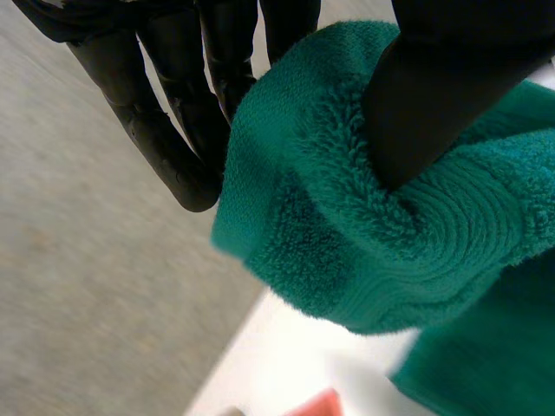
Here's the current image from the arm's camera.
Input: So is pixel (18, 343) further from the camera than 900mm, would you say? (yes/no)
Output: no
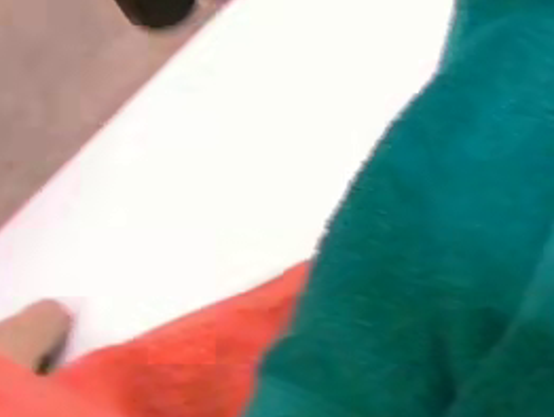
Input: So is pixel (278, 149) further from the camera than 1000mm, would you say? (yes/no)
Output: no
